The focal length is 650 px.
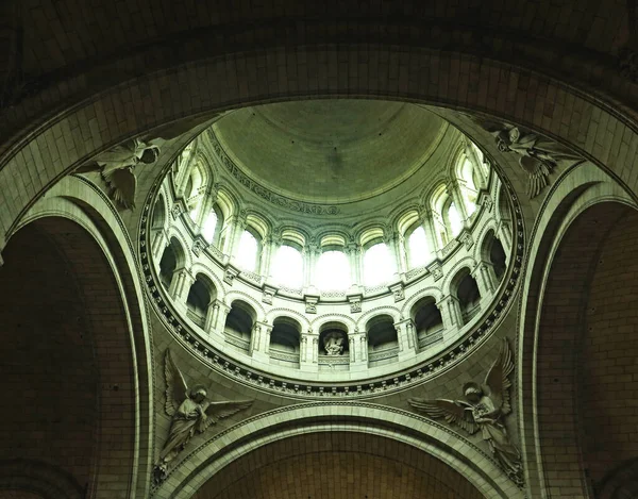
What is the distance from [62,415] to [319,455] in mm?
6864

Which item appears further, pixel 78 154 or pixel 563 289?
pixel 563 289

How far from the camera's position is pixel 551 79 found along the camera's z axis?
356 inches

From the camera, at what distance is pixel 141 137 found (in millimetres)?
12164

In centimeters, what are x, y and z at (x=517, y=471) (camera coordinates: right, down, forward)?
(475, 532, 1548)

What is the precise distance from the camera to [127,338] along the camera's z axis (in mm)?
15664

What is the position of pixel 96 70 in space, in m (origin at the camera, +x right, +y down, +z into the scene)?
(-3.15, -2.52, 9.14)

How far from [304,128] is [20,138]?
18.9 meters

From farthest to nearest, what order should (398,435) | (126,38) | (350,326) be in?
(350,326)
(398,435)
(126,38)

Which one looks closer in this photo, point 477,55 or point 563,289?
point 477,55

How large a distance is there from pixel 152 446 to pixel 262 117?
14168mm

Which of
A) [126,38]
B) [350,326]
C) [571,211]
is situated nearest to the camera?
[126,38]

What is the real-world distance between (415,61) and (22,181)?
582cm

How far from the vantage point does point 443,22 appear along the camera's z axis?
9.41 meters

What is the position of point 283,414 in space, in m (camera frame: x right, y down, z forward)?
(-0.98, 4.54, 17.81)

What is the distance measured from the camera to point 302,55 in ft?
32.1

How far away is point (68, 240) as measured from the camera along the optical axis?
13.4m

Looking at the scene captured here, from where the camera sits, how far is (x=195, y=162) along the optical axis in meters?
21.1

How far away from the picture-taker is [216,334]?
1906cm

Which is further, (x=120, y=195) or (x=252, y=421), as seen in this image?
(x=252, y=421)

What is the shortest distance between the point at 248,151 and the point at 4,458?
1349 cm

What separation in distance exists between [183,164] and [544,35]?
13.2 m

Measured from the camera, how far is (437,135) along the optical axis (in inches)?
922
